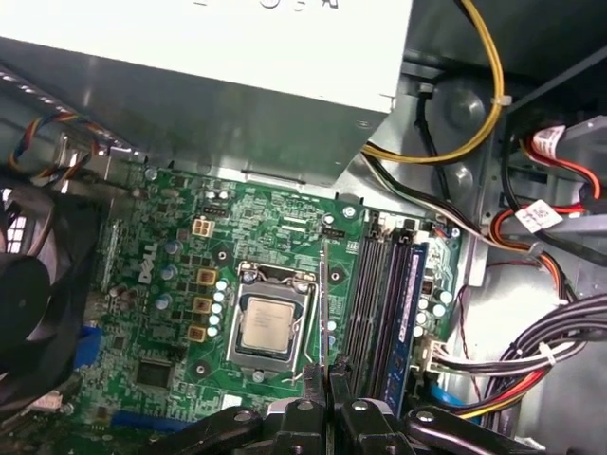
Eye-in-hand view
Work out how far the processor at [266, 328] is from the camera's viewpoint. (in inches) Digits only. 9.4
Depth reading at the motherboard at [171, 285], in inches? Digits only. 9.6
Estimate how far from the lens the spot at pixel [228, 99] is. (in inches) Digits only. 4.8
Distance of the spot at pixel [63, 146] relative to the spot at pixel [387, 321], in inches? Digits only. 8.4
